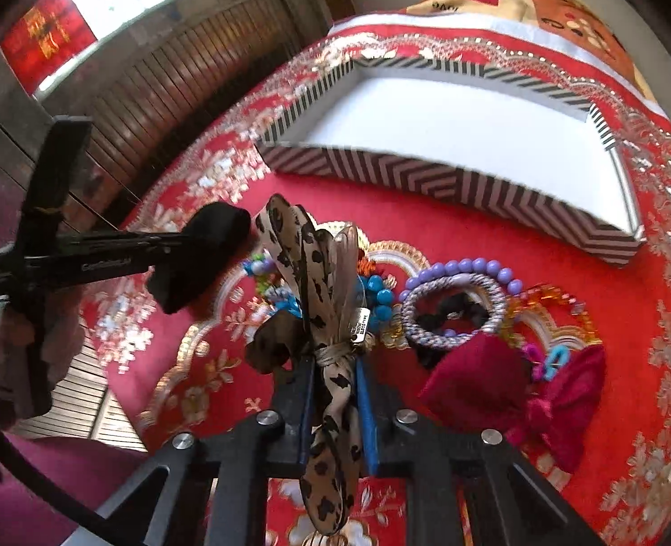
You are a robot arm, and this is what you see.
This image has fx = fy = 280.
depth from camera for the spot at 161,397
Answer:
Its depth is about 176 millimetres.
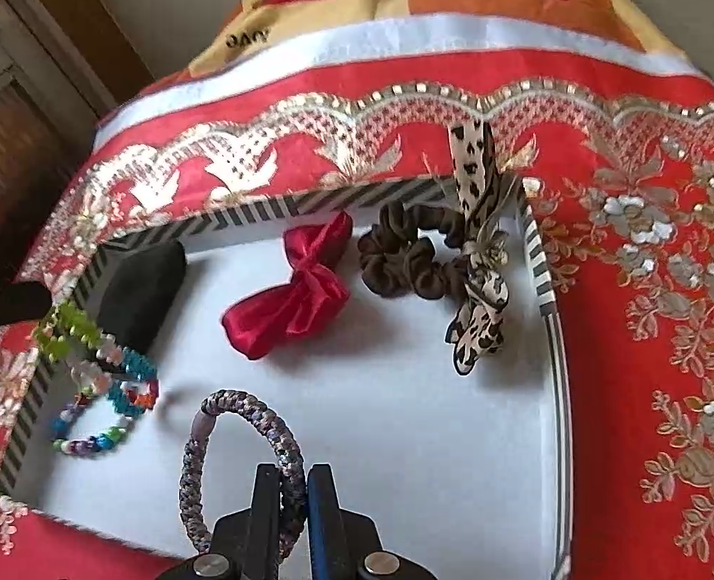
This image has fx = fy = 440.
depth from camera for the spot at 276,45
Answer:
Its depth is about 408 millimetres.
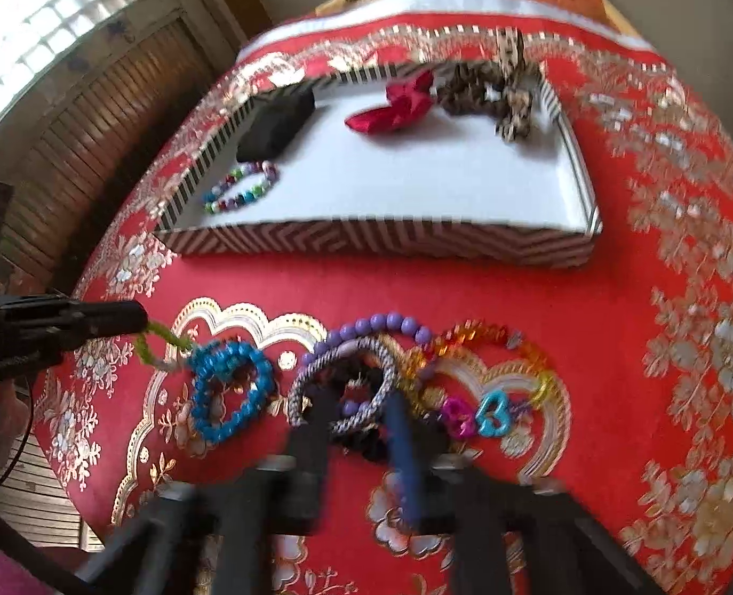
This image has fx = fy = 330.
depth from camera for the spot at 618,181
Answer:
Its depth is about 190 millimetres.
